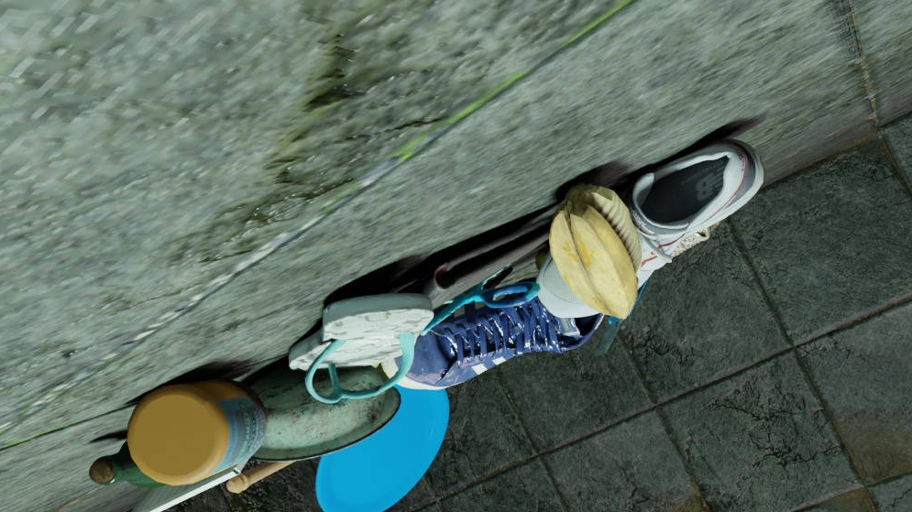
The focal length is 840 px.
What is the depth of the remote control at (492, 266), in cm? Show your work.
Opposite edges: (428, 298), (545, 235)
Actual size parallel to the image plane ≈ 12.8 cm
Size in pixels = √((545 - 428)² + (298 - 235)²) = 133 px
Distance from the camera = focal length · actual size / size in pixels = 840 · 12.8 / 133 = 80.8 cm
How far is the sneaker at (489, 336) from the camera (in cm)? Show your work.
Opposite edges: (402, 380), (601, 319)
Actual size parallel to the image plane ≈ 21.5 cm
Size in pixels = √((601 - 402)² + (380 - 319)²) = 208 px
Distance from the camera = focal length · actual size / size in pixels = 840 · 21.5 / 208 = 86.8 cm
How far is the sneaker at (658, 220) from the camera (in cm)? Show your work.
Opposite edges: (542, 300), (755, 149)
Actual size parallel to the image plane ≈ 22.8 cm
Size in pixels = √((755 - 542)² + (300 - 149)²) = 261 px
Distance from the camera = focal length · actual size / size in pixels = 840 · 22.8 / 261 = 73.4 cm
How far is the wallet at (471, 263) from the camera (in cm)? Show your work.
Opposite edges: (408, 291), (555, 207)
Actual size parallel to the image plane ≈ 12.9 cm
Size in pixels = √((555 - 408)² + (291 - 207)²) = 169 px
Distance from the camera = focal length · actual size / size in pixels = 840 · 12.9 / 169 = 64.1 cm
